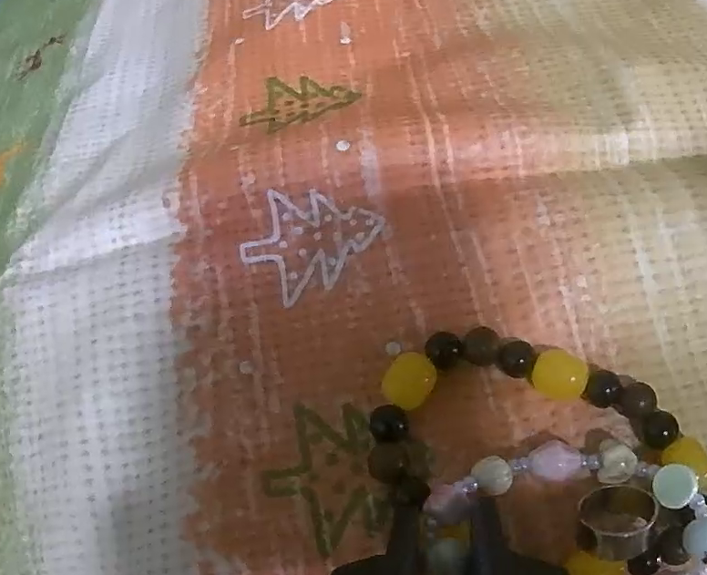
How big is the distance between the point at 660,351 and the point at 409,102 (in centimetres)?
11.3

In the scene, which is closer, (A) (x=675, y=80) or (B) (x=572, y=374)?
(B) (x=572, y=374)

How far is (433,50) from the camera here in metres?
0.194

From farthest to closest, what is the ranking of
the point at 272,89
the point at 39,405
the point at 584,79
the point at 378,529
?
the point at 272,89
the point at 584,79
the point at 39,405
the point at 378,529

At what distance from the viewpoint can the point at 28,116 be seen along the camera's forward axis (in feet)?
0.752

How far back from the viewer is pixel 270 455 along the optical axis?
13.5 cm

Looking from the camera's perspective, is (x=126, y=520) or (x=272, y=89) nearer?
(x=126, y=520)

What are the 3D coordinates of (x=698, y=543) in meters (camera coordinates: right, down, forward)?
(0.077, 0.056, 0.099)

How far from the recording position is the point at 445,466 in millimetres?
128

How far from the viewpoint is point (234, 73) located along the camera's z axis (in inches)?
8.18

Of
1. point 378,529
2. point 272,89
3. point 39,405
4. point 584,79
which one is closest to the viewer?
point 378,529

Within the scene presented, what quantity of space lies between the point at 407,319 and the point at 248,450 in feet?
0.176

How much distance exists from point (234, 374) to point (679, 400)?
0.386ft

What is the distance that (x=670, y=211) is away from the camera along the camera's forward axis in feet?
0.478

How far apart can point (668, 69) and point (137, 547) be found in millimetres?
229

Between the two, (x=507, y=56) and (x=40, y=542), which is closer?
(x=40, y=542)

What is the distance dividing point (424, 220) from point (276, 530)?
3.66 inches

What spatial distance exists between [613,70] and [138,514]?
8.11 inches

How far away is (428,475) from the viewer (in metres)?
0.128

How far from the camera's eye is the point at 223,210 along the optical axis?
0.562 ft

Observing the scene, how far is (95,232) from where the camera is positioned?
177 mm

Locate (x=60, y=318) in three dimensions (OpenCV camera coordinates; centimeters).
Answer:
(-9.5, 0.6, 16.3)

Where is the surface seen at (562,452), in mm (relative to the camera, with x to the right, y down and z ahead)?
(49, 38, 122)
